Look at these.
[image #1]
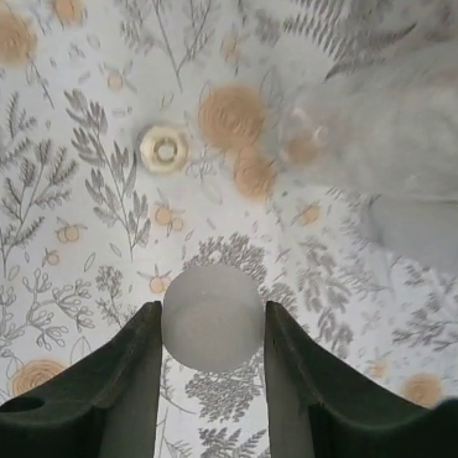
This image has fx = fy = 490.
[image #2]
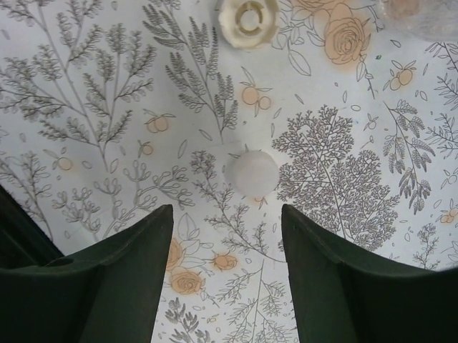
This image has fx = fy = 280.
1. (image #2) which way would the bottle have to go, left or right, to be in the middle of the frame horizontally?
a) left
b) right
a
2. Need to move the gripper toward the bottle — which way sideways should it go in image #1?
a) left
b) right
b
